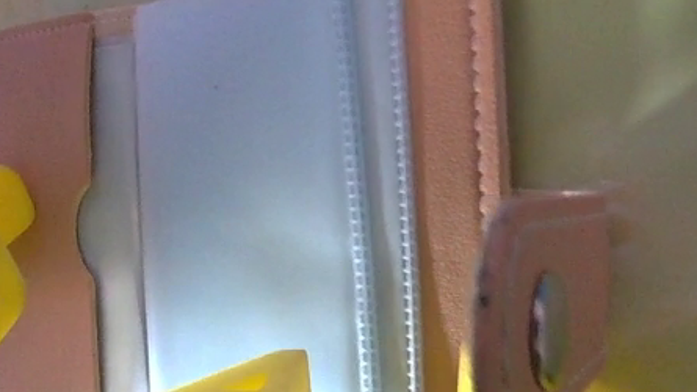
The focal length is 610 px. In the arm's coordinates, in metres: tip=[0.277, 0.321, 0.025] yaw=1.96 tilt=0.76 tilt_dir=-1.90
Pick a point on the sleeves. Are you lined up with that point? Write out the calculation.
Sleeves: at (244, 200)
Spot straight below the gripper: (410, 361)
Offset right in the image ≈ -0.031 m
Offset up in the image ≈ 0.026 m
Image right, in the arm's axes = (cos(yaw), sin(yaw)) = (cos(1.96), sin(1.96)) = (-0.379, 0.925)
Image up, in the arm's axes = (-sin(yaw), cos(yaw)) = (-0.925, -0.379)
Move = offset right · image right + offset up · image up = -0.031 · (-0.379, 0.925) + 0.026 · (-0.925, -0.379) = (-0.012, -0.039) m
Goal = tip + move = (0.277, 0.321) + (-0.012, -0.039) = (0.265, 0.282) m
Distance to move = √((-0.012)² + (-0.039)²) = 0.041 m
Lined up (within 0.02 m)? 0.041 ≥ 0.02, so no
